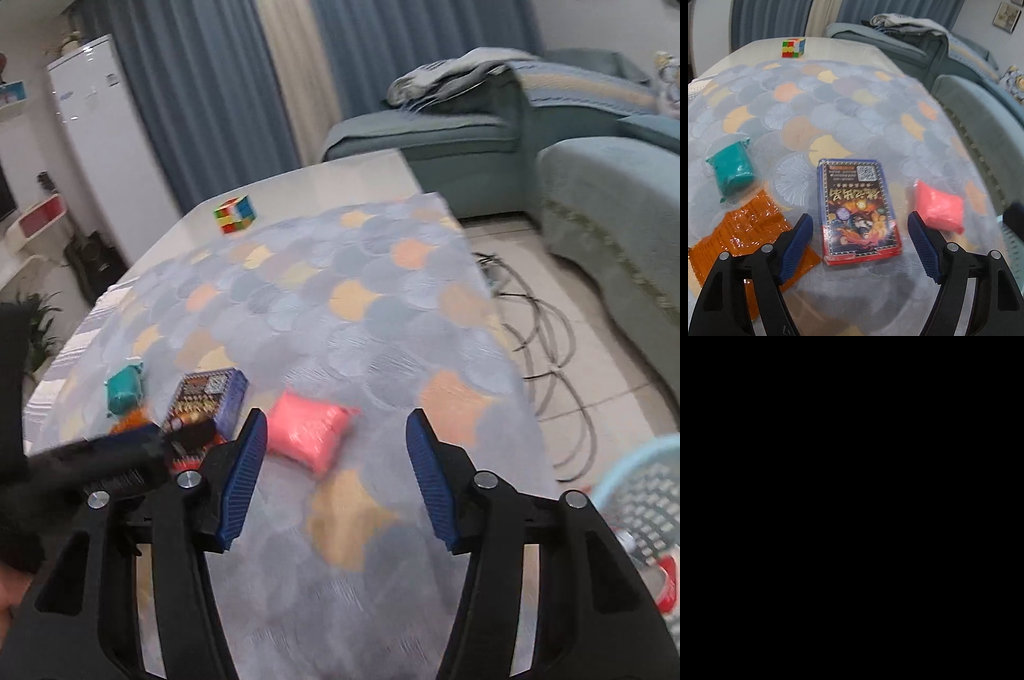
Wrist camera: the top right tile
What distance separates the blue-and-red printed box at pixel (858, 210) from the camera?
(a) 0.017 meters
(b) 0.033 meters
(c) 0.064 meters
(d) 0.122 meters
d
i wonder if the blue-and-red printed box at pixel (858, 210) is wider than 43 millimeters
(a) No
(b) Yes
b
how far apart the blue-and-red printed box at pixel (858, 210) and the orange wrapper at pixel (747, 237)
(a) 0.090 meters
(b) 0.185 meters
a
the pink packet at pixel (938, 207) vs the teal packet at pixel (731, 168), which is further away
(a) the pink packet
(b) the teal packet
a
